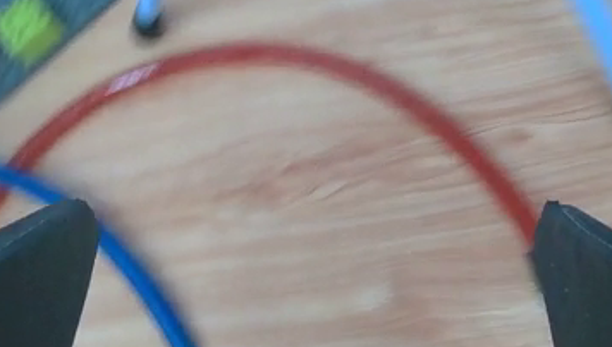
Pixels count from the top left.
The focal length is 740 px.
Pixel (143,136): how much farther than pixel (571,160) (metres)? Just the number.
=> 0.079
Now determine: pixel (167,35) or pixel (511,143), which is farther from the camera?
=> pixel (167,35)
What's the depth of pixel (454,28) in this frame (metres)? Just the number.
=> 0.426
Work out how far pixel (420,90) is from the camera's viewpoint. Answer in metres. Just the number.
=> 0.420
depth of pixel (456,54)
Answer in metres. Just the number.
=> 0.421
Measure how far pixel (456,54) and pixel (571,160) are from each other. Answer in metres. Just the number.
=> 0.090
